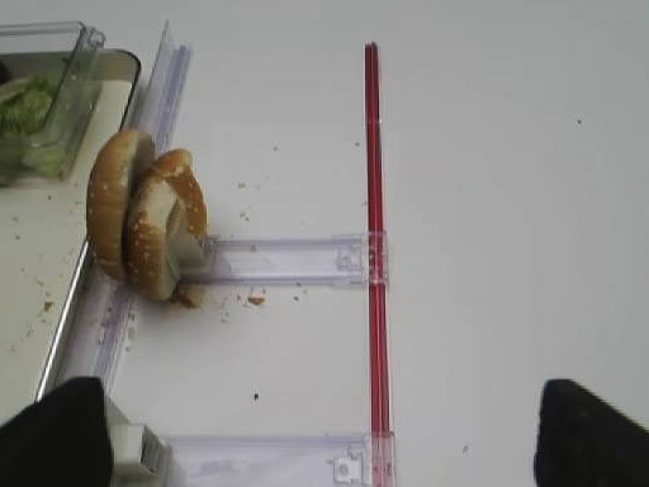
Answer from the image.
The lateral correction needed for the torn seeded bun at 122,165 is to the left.
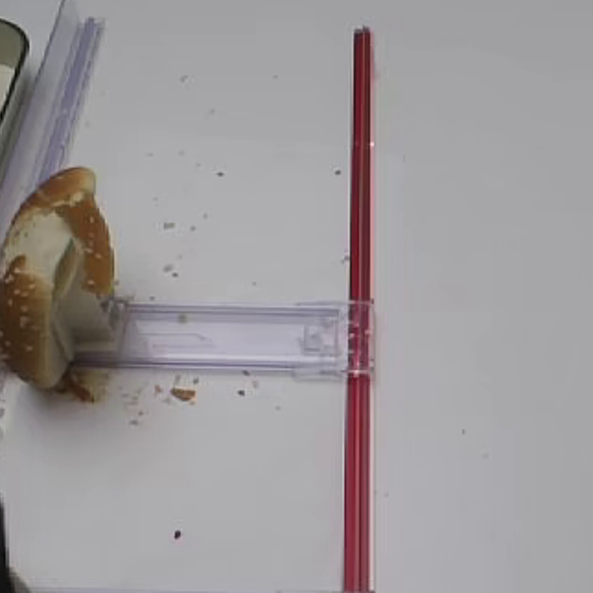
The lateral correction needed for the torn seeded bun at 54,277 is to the left.
